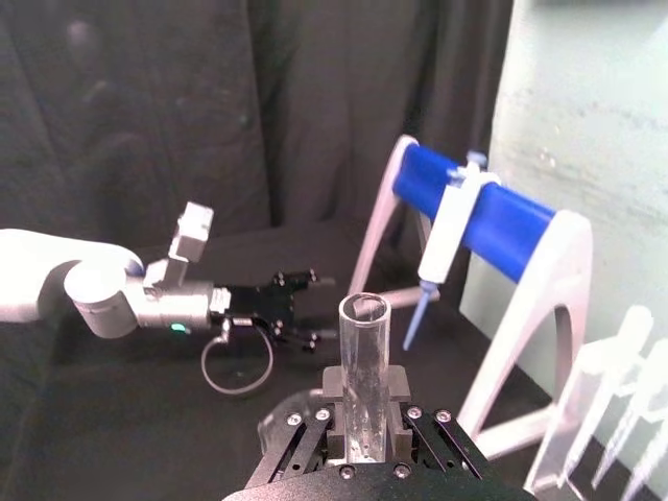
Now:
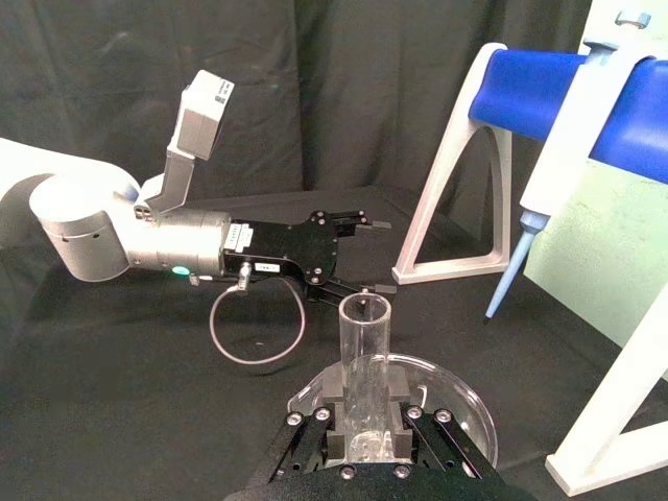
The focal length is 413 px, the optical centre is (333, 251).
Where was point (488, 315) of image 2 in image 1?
[405, 348]
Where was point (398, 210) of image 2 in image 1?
[353, 243]
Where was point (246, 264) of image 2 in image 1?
[227, 321]
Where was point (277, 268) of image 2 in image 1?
[249, 322]
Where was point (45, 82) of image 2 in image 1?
[44, 153]
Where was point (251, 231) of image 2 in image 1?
[229, 294]
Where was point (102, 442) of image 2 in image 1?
[128, 458]
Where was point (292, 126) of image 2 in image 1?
[260, 176]
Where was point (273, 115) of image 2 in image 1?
[243, 168]
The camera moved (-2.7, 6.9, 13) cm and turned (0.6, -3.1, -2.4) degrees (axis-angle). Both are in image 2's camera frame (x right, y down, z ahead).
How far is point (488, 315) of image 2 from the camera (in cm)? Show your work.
Same point in image 1: (405, 348)
Lens distortion: small
With the camera's turn undone = (405, 348) rotated by (-0.6, 3.1, 2.4) degrees = (424, 357)
Shift in x = 424 - 488 = -64 px
Pixels from centre = 424 - 333 = 91 px
Depth = (focal length * move right - pixels from centre * move ahead) / shift = (413 * (-2.7) - 91 * 13) / (-64) = (-1115.1 - 1183) / (-64) = -2298.1 / (-64) = 35.9 cm
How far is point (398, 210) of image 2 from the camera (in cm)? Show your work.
Same point in image 1: (353, 243)
Lens distortion: small
With the camera's turn undone = (353, 243) rotated by (-0.6, 3.1, 2.4) degrees = (376, 249)
Shift in y = 249 - 210 = 39 px
Pixels from centre = 249 - 251 = -2 px
Depth = (focal length * move down - pixels from centre * move ahead) / shift = (413 * 6.9 - (-2) * 13) / 39 = (2849.7 - (-26)) / 39 = 2875.7 / 39 = 73.7 cm
